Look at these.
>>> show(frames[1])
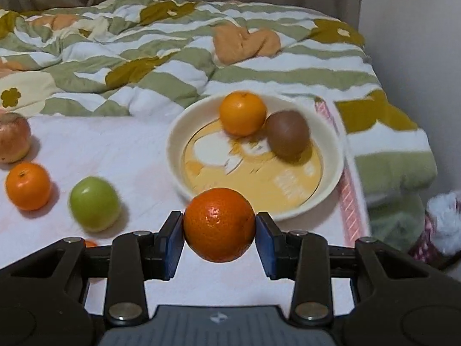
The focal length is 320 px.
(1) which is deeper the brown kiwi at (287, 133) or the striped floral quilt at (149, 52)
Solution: striped floral quilt
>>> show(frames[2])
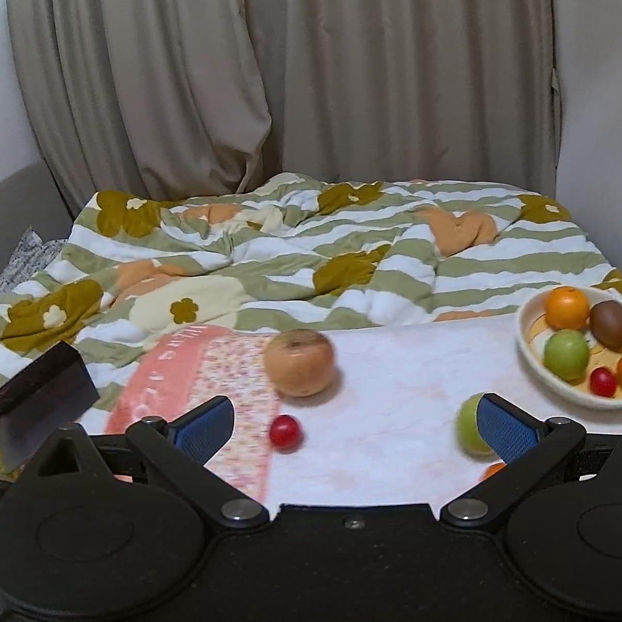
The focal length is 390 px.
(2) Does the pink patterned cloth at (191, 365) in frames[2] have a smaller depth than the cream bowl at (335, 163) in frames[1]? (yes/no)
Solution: No
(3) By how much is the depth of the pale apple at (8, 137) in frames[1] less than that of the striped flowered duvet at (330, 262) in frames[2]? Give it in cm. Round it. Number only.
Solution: 56
